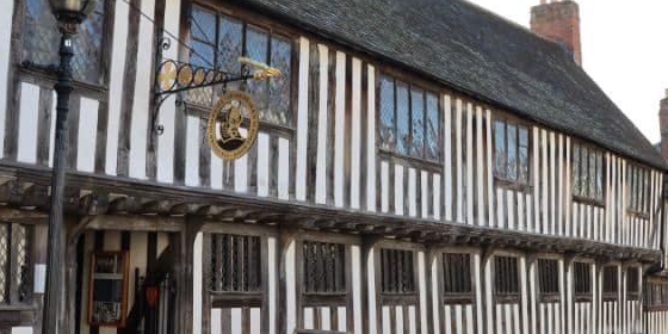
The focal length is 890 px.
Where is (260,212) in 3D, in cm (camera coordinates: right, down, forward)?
(-90, 57, 1100)

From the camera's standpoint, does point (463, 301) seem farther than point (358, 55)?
Yes

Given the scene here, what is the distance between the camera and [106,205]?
30.0 ft

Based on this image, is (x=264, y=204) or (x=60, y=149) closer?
(x=60, y=149)

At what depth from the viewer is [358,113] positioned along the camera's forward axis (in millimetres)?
13262

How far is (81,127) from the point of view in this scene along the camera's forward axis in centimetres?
913

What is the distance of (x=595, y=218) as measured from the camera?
68.8 feet

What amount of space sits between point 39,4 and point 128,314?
406 centimetres

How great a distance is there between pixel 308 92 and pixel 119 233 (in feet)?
10.4

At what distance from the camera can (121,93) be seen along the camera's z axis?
9.62 metres

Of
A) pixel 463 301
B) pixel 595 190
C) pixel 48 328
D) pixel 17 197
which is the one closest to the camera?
pixel 48 328

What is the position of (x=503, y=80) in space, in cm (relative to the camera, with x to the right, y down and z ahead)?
(365, -186, 1906)

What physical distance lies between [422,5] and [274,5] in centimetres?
896

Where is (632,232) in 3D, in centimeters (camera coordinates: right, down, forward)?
(785, 171, 2331)

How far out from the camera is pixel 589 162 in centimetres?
2094

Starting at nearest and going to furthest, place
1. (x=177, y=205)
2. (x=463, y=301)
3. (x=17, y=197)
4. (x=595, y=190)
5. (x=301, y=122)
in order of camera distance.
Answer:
1. (x=17, y=197)
2. (x=177, y=205)
3. (x=301, y=122)
4. (x=463, y=301)
5. (x=595, y=190)

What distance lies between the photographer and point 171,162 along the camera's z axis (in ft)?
33.2

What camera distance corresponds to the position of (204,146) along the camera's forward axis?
417 inches

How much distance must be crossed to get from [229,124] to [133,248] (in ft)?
7.19

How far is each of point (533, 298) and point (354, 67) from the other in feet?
25.1

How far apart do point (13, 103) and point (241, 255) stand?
3913mm

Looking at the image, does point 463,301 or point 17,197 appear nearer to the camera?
point 17,197

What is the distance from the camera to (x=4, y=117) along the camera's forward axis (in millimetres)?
8334
